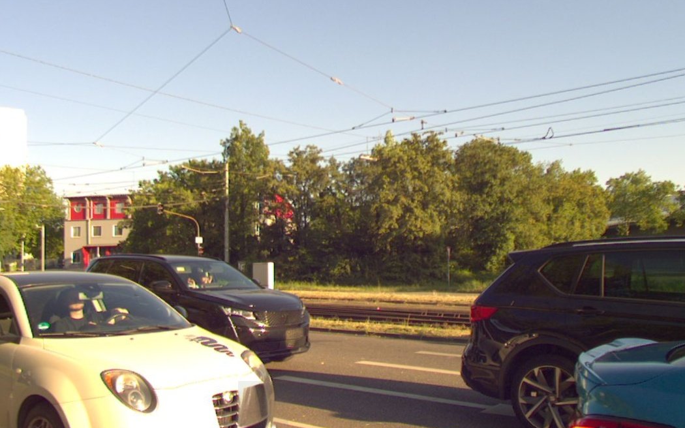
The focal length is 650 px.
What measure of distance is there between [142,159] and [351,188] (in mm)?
33815

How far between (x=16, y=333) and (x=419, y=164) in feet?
142

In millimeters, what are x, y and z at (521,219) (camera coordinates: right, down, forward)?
(12799, 445, 47545)

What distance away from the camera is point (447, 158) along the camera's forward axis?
157ft

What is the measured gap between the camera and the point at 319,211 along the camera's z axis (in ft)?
196

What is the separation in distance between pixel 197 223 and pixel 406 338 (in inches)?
2221

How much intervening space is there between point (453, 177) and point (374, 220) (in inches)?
291

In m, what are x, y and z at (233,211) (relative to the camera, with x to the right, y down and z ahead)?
(-10.82, -0.27, 63.99)

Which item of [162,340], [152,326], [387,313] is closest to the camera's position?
[162,340]

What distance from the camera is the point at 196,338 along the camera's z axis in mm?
4793

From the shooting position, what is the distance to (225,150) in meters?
63.0

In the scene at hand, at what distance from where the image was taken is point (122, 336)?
14.7 feet

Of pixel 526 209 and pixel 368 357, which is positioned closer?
pixel 368 357

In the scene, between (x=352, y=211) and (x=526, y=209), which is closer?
(x=526, y=209)

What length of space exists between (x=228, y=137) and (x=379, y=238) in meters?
22.3

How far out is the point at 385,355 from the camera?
1073 centimetres

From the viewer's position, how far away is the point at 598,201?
206ft

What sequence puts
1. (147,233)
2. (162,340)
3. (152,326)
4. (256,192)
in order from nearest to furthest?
(162,340), (152,326), (256,192), (147,233)

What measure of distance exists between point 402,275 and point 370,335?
1362 inches

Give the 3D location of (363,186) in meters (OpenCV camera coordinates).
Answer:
(1.88, -2.40, 58.50)

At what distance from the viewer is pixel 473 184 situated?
48.2 metres

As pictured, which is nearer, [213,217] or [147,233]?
[213,217]

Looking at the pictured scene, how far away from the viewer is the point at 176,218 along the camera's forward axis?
61.8 meters
